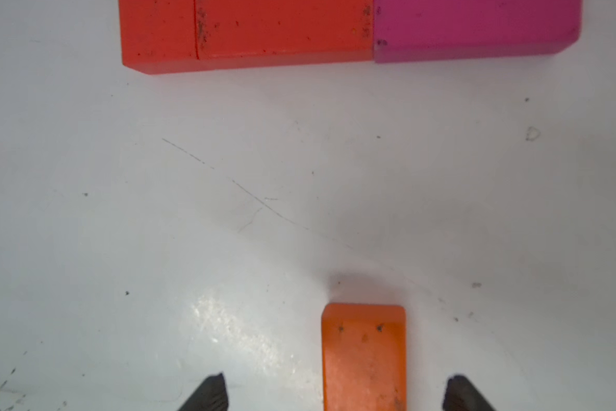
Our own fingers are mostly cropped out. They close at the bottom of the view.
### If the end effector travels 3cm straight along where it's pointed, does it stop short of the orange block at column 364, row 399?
No

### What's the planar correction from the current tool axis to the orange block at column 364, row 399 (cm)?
You'd move 1cm to the right and 2cm down.

